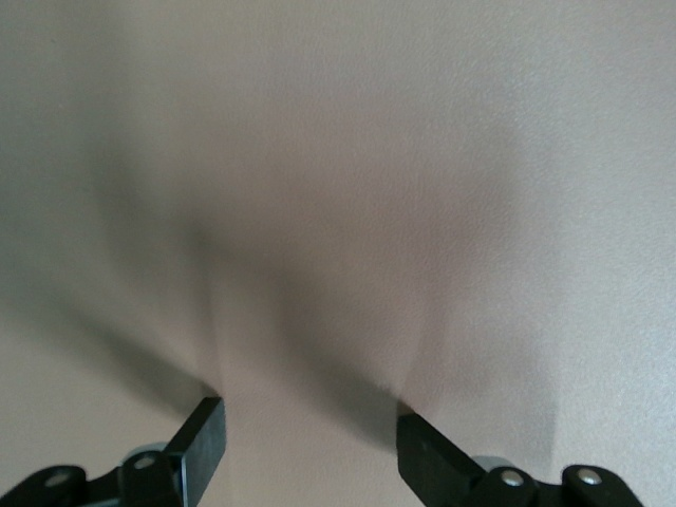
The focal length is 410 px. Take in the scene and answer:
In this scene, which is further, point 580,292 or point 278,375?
point 278,375

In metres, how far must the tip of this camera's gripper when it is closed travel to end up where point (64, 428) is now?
0.102

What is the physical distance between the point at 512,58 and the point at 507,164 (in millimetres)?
28

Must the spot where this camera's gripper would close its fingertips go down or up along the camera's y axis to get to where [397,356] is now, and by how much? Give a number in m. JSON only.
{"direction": "up", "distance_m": 0.030}

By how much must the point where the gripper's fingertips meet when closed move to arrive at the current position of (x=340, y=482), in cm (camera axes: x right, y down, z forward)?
(1.0, 1.9, -1.7)

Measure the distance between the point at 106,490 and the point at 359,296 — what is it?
8.7cm

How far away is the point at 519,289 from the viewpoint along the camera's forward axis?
0.123 metres

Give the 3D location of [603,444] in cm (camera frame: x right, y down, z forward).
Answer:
(8.3, 5.9, 12.9)

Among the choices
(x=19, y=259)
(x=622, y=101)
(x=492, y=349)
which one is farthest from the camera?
(x=19, y=259)

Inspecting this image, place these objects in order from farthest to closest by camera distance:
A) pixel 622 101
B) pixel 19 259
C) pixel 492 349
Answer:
pixel 19 259 > pixel 492 349 > pixel 622 101

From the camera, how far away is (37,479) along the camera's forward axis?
0.102 meters

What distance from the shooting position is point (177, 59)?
0.125 meters

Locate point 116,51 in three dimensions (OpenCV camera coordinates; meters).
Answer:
(-0.070, -0.065, 0.127)

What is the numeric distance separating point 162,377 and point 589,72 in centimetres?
16.8

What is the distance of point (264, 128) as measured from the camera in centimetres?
12.5

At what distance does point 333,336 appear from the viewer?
0.446ft

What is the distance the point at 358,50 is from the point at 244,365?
108 mm

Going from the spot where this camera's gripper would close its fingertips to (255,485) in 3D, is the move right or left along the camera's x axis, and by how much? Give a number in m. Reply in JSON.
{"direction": "left", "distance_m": 0.022}

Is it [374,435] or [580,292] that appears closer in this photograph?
[580,292]

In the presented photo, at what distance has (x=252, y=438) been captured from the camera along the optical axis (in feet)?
0.491

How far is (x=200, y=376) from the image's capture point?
0.487 ft

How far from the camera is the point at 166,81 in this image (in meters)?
0.127

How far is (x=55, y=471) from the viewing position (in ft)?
0.336

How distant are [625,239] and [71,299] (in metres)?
0.185

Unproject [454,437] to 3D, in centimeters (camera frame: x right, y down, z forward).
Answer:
(3.8, 6.1, 13.7)

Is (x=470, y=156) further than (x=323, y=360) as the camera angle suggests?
No
